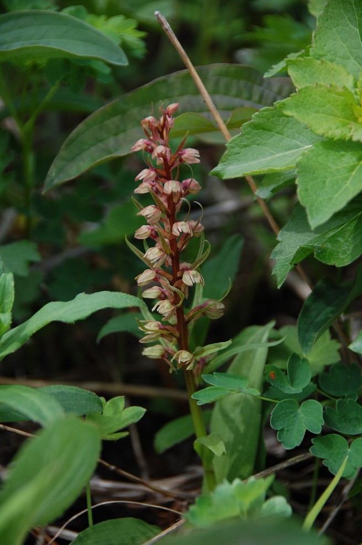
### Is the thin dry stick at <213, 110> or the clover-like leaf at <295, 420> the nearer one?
The clover-like leaf.

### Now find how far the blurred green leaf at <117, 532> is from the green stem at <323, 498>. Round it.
7 cm.

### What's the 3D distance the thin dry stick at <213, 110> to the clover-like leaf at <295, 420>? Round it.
12 cm.

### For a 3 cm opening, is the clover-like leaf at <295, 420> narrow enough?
Yes.

